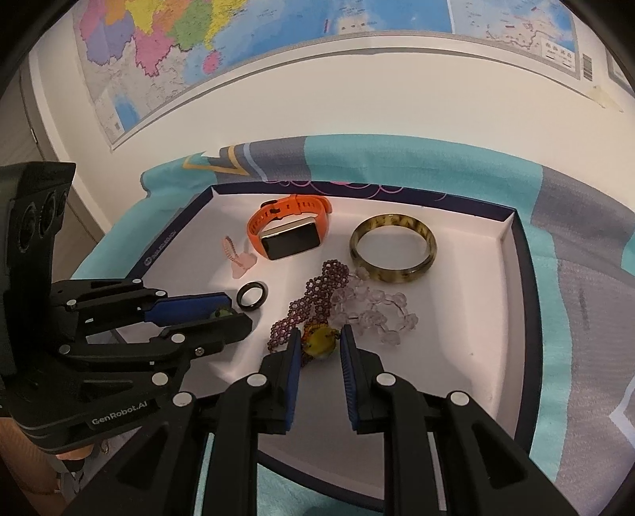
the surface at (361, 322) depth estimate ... 132 mm.
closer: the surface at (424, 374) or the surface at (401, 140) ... The surface at (424, 374).
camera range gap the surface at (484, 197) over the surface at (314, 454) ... 92 mm.
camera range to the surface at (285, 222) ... 213 mm.
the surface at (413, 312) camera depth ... 133 mm.
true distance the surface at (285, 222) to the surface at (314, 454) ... 181 mm.
